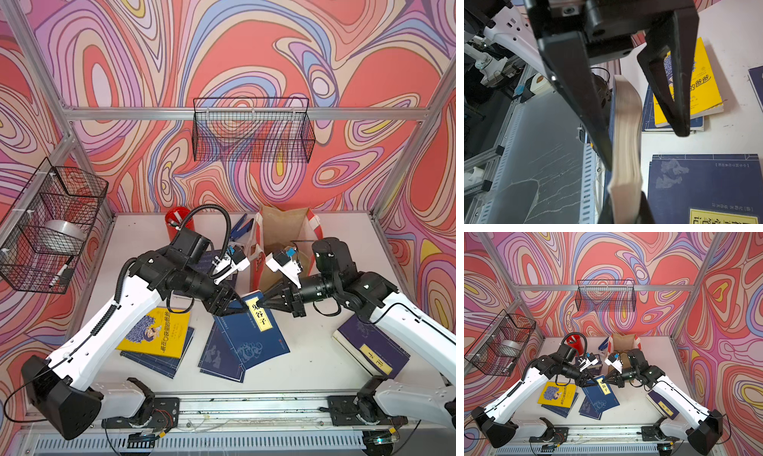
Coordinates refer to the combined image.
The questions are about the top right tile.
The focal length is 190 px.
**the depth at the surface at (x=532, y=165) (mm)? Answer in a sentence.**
From the lens, the surface at (x=532, y=165) is about 637mm away.

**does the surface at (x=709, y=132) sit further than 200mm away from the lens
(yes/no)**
yes

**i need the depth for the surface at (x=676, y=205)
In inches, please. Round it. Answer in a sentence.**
The camera is separated from the surface at (x=676, y=205) by 14in.

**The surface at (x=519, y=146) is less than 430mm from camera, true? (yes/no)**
no

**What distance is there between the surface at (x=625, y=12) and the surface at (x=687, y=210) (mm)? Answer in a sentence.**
The estimated distance from the surface at (x=687, y=210) to the surface at (x=625, y=12) is 327mm.

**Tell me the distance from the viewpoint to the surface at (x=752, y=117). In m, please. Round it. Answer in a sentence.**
Relative to the camera, the surface at (x=752, y=117) sits at a depth of 0.35m.

